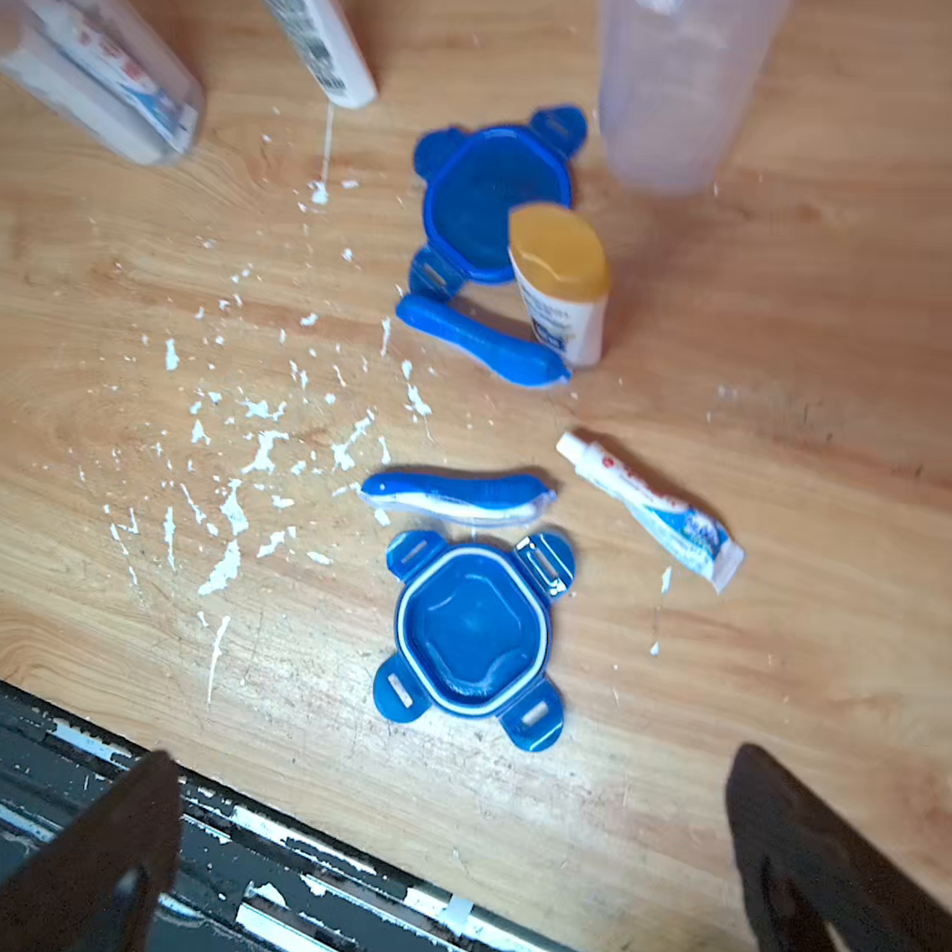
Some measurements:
| TCP correction for the blue lid seen at x=487, y=171 | right 0.6 inches, then up 3.2 inches |
| the yellow-capped bottle L/R of the fingertips | right |
| forward gap from the jaw tips along the approach axis to the yellow-capped bottle | 5.7 inches |
| Gripper-view vertical move to the yellow-capped bottle | up |
| fingers to the blue lid seen at x=487, y=171 forward along the tool axis | 11.8 inches |
